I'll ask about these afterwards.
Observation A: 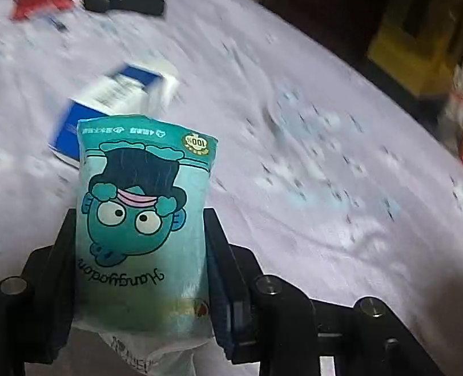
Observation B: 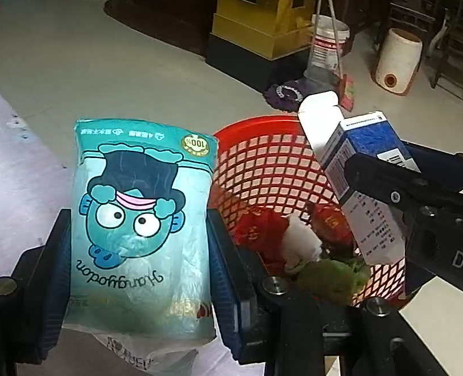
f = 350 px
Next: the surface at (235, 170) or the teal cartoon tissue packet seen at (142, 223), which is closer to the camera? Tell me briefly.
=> The teal cartoon tissue packet seen at (142, 223) is nearer the lens.
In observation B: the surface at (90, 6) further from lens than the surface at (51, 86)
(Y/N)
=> Y
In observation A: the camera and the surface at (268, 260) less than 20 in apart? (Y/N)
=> Y
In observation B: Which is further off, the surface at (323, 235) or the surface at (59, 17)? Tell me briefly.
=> The surface at (59, 17) is the farther one.
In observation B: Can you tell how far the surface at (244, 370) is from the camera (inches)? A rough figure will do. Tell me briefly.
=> Around 7 in.
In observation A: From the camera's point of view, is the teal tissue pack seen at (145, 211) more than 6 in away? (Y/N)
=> N
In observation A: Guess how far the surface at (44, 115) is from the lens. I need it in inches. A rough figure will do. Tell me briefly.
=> 9 in, roughly.
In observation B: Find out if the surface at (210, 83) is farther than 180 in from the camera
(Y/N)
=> N
